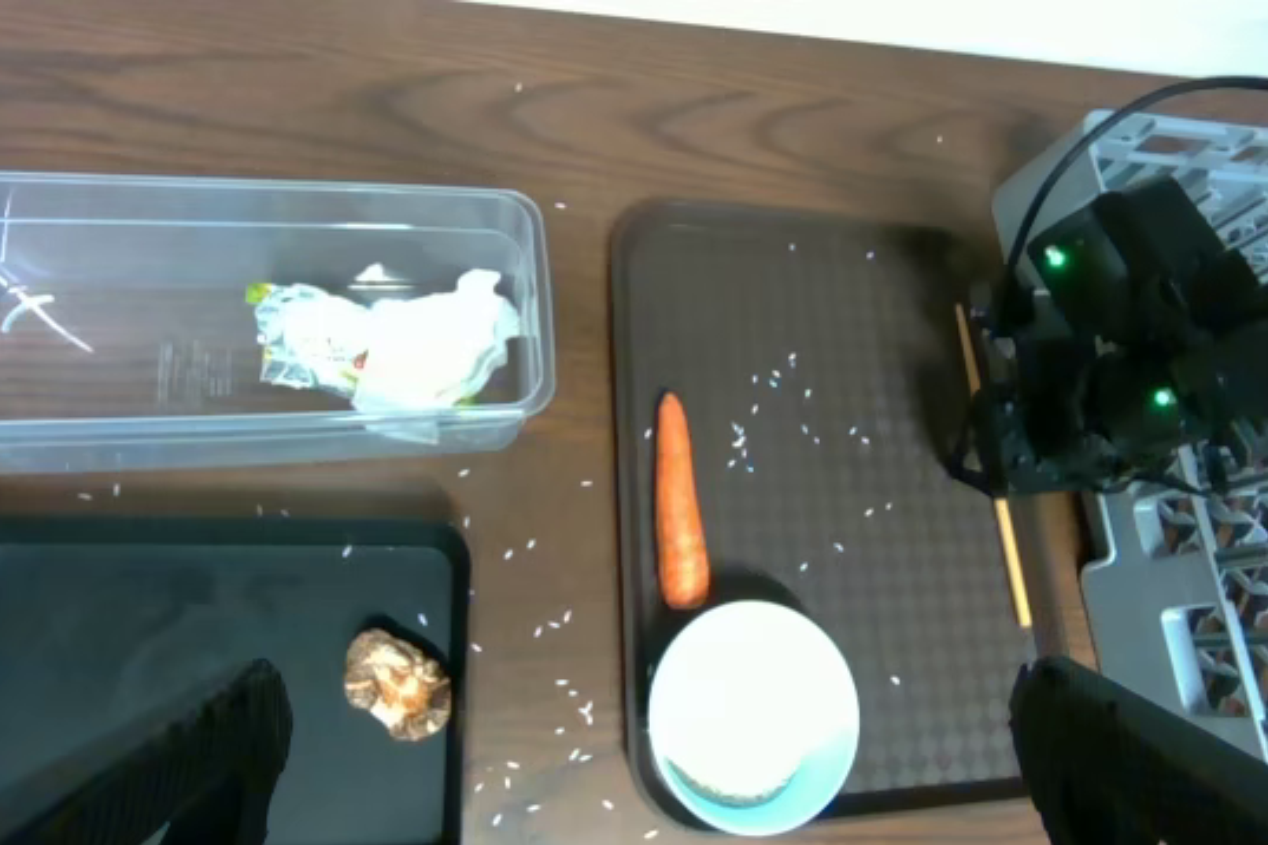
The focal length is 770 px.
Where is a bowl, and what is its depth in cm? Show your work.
Pixel: (752, 688)
Edges: (648, 718), (858, 718)
Span in the image = 858 - 648 = 210 px
Actual span ≈ 11.8 cm
Depth = focal length * actual span / span in the image = 770 * 11.8 / 210 = 43.3 cm
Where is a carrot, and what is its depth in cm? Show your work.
Pixel: (678, 515)
Edges: (672, 394), (686, 606)
Span in the image = sqrt((686 - 672)^2 + (606 - 394)^2) = 212 px
Actual span ≈ 13.4 cm
Depth = focal length * actual span / span in the image = 770 * 13.4 / 212 = 48.7 cm
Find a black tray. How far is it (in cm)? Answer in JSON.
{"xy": [64, 614], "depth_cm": 39.7}
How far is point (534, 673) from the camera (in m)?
0.442
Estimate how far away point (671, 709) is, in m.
0.423
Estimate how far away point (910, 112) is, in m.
0.648
